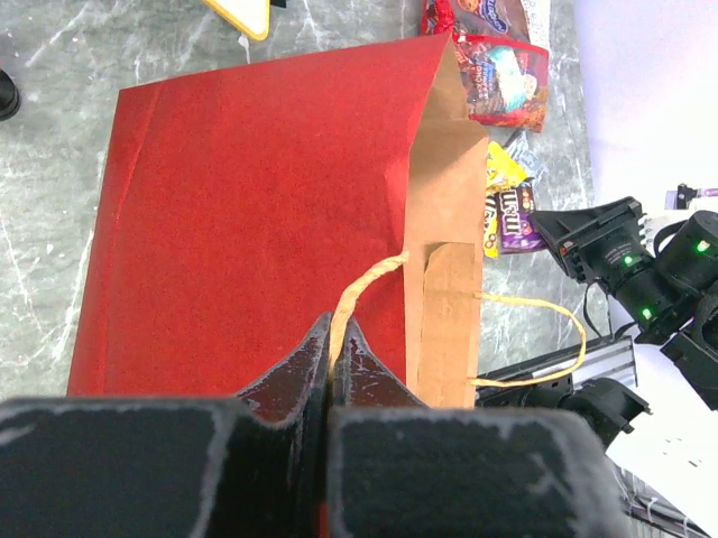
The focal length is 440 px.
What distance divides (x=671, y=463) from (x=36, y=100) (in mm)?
710

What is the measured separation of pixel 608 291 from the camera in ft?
1.589

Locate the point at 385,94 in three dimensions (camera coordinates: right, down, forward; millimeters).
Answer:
(12, -79, 195)

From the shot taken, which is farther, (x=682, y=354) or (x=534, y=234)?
(x=534, y=234)

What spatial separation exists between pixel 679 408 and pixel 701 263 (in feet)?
1.612

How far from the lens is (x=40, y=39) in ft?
1.211

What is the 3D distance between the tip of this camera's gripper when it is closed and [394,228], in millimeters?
49

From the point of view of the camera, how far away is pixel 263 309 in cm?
20.7

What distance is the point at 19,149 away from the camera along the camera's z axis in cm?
35.8

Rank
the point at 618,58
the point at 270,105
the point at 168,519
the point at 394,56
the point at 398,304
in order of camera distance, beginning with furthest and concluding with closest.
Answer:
the point at 618,58 > the point at 270,105 > the point at 394,56 > the point at 398,304 > the point at 168,519

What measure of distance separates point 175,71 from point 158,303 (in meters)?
0.283

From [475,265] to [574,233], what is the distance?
0.230 meters

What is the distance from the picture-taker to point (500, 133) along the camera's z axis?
64.9cm

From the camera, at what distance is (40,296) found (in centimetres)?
36.0

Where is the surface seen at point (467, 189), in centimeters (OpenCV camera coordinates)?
(8.1, -6.1, 32.5)

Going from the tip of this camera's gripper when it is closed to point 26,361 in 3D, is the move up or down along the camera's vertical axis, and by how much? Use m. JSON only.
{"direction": "down", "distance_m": 0.054}

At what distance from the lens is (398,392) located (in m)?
0.083

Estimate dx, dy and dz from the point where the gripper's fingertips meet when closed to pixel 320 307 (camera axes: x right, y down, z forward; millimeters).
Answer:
(-18, -3, 42)

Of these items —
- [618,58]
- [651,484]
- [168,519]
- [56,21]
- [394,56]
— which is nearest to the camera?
[168,519]

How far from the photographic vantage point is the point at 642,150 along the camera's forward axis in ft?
2.422

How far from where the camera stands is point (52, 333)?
36.2cm

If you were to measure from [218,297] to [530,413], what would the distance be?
207 millimetres

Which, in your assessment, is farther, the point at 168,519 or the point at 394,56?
the point at 394,56

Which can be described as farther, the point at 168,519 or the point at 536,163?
the point at 536,163

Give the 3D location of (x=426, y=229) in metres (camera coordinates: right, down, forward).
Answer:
(0.053, -0.033, 0.340)

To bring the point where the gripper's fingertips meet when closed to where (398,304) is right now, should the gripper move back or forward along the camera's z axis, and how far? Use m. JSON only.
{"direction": "forward", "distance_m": 0.026}

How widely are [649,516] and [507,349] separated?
1.451ft
